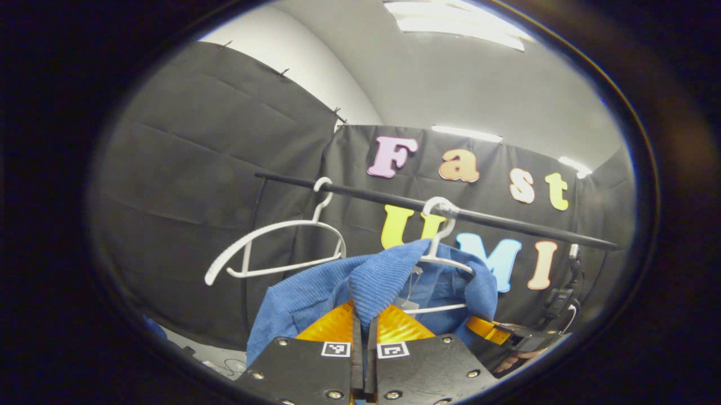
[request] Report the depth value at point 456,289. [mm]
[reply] About 223 millimeters.
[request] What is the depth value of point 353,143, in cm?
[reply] About 123.2 centimeters.
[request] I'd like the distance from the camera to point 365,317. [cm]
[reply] About 9.7 centimeters.
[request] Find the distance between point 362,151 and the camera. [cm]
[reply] About 119.1 centimeters.
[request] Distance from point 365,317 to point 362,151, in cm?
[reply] About 120.5 centimeters.
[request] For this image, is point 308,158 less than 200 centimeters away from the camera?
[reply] Yes.
